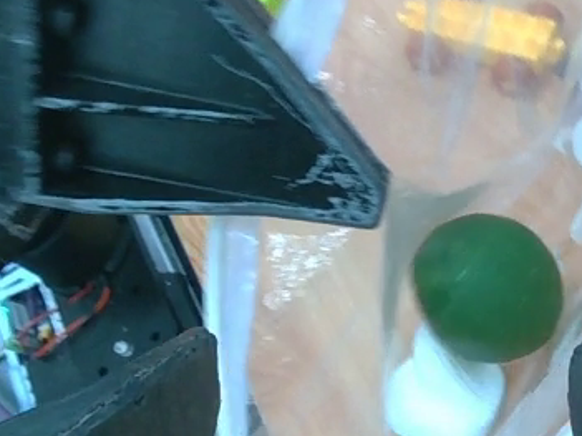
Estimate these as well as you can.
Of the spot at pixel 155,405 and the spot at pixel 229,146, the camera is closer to the spot at pixel 155,405.
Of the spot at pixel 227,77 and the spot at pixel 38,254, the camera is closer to the spot at pixel 227,77.
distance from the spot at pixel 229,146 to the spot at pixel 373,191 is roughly 35 mm
